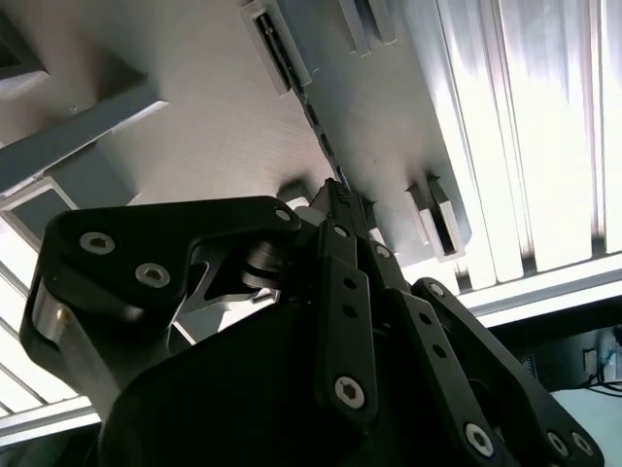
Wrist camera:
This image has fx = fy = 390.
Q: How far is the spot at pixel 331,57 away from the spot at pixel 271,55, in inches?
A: Roughly 1.3in.
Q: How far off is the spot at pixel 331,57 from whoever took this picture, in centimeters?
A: Roughly 17.2cm from the viewpoint.
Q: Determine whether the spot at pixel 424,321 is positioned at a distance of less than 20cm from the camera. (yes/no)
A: Yes.
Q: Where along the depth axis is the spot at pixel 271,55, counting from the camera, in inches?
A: It's about 5.9in away.
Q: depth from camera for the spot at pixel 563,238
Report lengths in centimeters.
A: Looks like 22.2cm.
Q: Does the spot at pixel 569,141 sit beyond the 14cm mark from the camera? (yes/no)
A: Yes.
